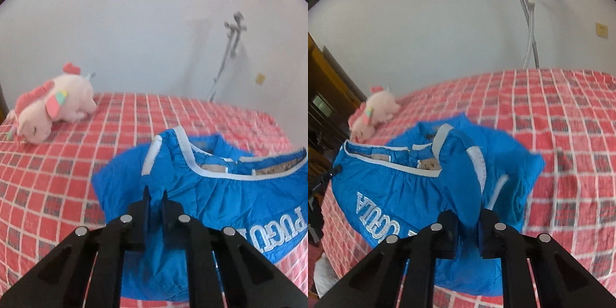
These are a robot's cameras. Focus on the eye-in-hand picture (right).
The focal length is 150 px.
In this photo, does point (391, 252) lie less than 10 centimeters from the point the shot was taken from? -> Yep.
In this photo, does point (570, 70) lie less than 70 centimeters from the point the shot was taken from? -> Yep.
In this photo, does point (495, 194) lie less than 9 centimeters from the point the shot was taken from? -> Nope.
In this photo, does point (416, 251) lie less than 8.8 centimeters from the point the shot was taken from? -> Yep.
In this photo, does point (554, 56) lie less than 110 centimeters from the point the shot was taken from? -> Yep.
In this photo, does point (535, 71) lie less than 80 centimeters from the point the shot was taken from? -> Yep.
